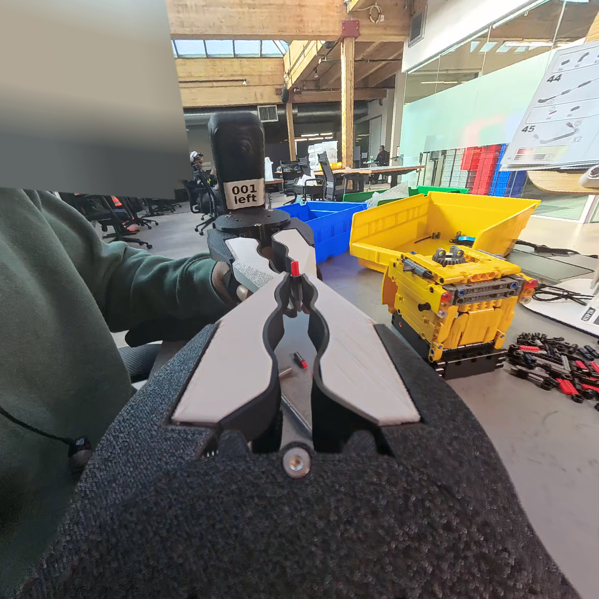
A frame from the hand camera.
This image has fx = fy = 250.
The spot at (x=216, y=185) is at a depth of 354 centimetres.
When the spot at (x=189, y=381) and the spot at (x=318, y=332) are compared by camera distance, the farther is the spot at (x=318, y=332).
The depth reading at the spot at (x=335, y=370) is 8 centimetres.
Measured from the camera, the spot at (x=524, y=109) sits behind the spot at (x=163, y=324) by 301 centimetres.
